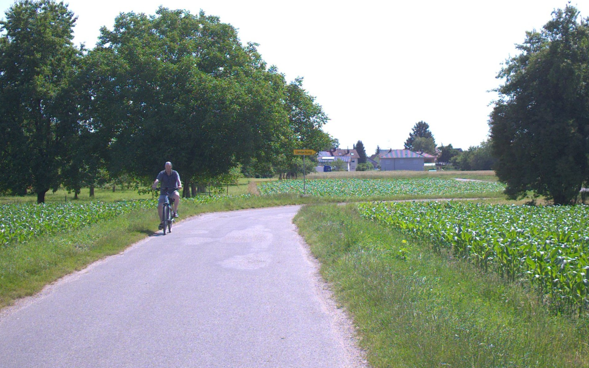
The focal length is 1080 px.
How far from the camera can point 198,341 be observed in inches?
382

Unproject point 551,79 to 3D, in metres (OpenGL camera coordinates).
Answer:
(12.87, 5.20, -54.05)

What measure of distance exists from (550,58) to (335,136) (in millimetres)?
20575

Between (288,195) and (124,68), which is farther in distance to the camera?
(124,68)

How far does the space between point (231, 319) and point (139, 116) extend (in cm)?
5523

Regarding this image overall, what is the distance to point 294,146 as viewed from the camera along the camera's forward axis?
6697 cm

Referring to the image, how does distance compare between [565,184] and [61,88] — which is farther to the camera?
[61,88]

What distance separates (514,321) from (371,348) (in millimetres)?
1704

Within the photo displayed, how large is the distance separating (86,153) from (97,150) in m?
1.00

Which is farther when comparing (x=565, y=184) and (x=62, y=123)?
(x=62, y=123)

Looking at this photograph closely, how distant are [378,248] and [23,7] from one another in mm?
57575

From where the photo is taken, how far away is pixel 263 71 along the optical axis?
6914cm

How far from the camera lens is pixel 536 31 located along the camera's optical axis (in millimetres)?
57372

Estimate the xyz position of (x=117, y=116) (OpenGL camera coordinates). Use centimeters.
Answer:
(-1099, 418, -6682)

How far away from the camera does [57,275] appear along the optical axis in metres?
15.4

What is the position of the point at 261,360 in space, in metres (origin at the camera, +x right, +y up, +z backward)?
(-0.27, -1.43, -8.79)

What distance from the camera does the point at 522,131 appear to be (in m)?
53.2

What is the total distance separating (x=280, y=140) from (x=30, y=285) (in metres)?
55.3

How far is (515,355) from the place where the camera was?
24.6 ft

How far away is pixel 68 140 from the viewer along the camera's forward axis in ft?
229

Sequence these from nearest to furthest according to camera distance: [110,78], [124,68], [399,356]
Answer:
[399,356], [124,68], [110,78]

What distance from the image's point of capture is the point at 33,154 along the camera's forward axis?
222 feet

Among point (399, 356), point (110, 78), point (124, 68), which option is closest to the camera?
point (399, 356)
